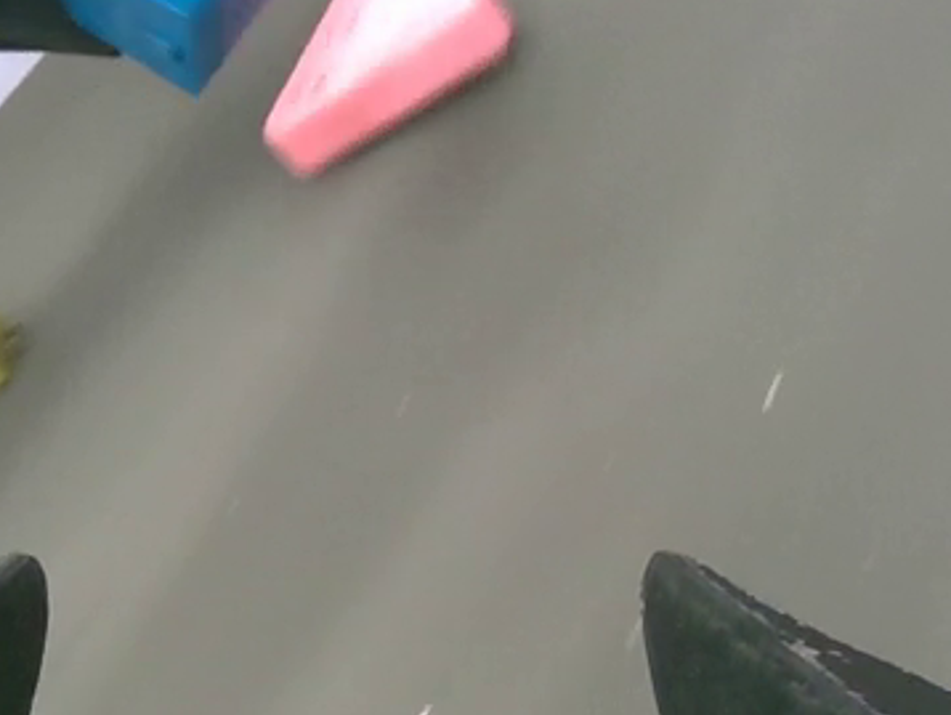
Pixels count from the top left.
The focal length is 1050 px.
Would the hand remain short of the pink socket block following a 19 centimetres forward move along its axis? yep
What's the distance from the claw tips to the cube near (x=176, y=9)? approximately 27.3 centimetres
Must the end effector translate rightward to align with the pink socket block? yep
